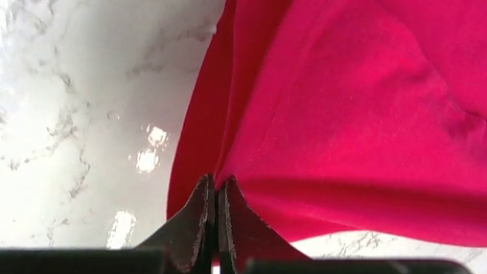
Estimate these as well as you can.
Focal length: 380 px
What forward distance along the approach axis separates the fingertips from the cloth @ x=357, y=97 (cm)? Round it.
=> ~8 centimetres
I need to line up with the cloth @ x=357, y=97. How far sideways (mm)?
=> Right by 85 millimetres
